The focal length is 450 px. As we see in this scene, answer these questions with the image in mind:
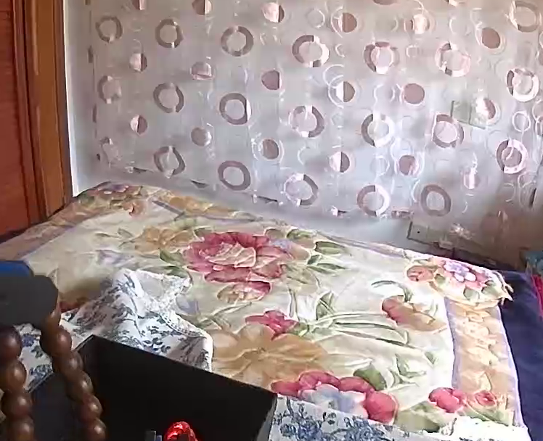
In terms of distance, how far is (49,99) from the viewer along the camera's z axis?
2.017 meters

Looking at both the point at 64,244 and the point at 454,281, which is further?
the point at 454,281

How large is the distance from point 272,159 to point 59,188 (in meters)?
1.124

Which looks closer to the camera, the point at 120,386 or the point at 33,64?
the point at 120,386

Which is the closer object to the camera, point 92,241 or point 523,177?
point 92,241

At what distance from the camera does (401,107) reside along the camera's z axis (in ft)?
6.192

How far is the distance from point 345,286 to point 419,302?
7.75 inches

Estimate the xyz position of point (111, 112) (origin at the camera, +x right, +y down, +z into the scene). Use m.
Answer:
(-0.779, -0.583, 2.160)

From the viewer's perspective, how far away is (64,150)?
2209 millimetres

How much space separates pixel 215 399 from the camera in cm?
24.2

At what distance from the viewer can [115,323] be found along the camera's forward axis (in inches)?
27.33

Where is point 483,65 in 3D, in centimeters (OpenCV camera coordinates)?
(94.3, -71.8, 172.2)

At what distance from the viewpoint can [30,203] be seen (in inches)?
49.94

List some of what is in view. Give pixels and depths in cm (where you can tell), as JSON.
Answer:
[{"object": "wooden bead bracelet", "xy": [44, 406]}, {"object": "black tray", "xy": [168, 398], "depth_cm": 25.1}]

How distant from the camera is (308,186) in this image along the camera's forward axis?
209.7 centimetres

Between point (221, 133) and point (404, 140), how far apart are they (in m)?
0.835

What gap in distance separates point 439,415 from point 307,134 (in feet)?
4.957

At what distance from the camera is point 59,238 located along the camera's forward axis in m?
1.056
